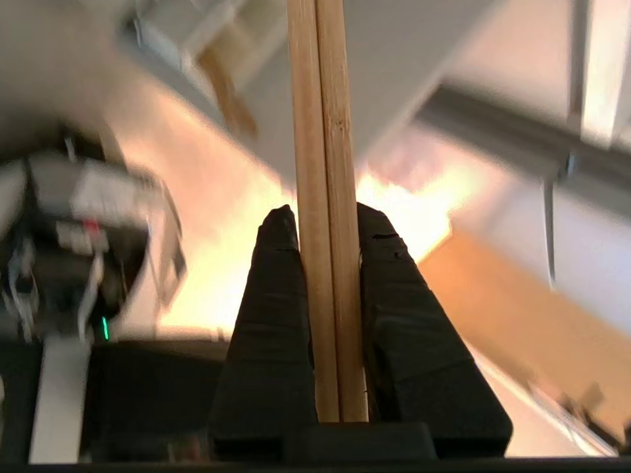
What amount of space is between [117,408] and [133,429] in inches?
1.27

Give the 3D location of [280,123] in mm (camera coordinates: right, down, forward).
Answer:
(-40, -125, 476)

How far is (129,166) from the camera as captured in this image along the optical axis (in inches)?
39.07

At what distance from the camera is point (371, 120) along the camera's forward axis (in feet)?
1.397

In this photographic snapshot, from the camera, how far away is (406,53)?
436 mm

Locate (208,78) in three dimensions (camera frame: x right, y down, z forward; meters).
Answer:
(-0.124, -0.181, 0.481)

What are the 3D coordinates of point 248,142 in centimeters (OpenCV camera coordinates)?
(-7.8, -10.7, 48.6)

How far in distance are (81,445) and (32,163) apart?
52.7 centimetres

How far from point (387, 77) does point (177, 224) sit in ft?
2.248

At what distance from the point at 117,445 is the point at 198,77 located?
0.435 meters

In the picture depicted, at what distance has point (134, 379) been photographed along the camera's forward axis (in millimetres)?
500

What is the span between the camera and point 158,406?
0.486m

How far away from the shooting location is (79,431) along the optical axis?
1.533 feet

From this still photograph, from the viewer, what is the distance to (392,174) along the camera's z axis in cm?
126.3

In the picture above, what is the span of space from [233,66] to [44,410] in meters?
0.445

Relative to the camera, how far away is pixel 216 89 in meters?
0.486

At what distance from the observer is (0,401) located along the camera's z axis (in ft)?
1.391

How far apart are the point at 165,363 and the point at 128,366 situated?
0.046 m
